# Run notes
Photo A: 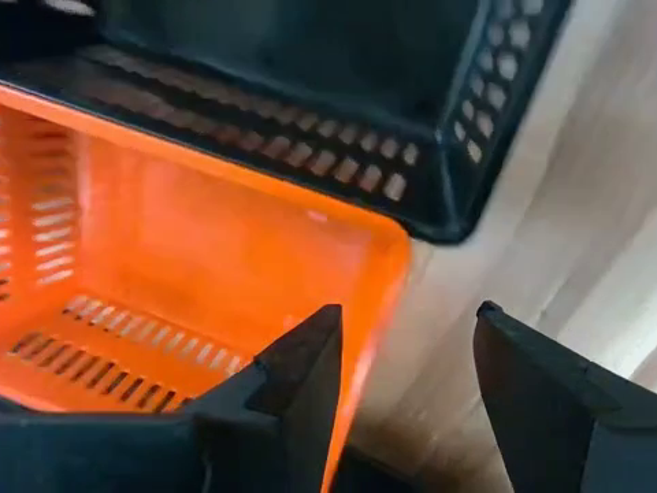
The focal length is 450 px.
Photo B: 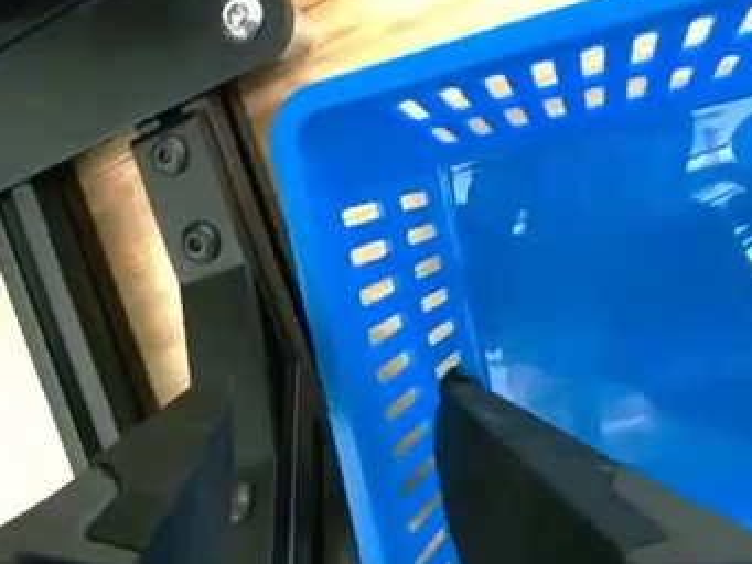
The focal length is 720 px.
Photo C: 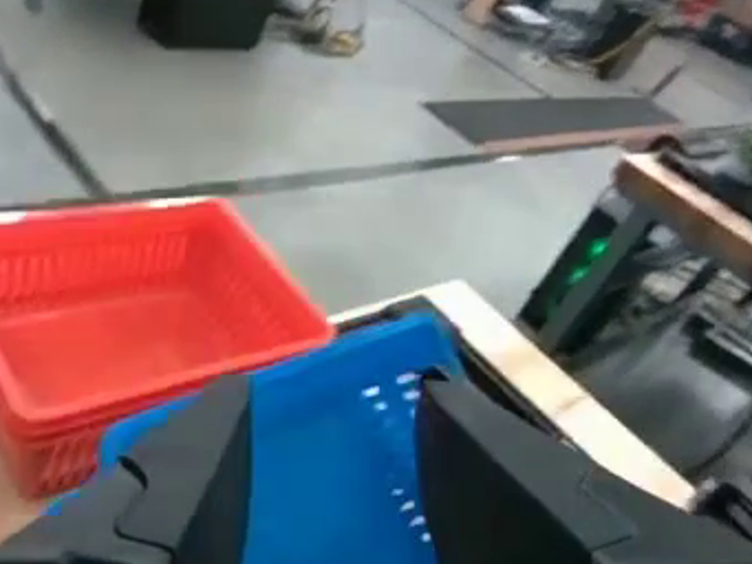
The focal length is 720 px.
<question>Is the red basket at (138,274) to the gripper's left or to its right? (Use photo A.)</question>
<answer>left</answer>
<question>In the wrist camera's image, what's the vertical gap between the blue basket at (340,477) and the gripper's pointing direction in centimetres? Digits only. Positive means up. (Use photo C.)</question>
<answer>-11.6</answer>
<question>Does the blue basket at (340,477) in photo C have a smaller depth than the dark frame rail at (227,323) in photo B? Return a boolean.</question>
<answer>False</answer>
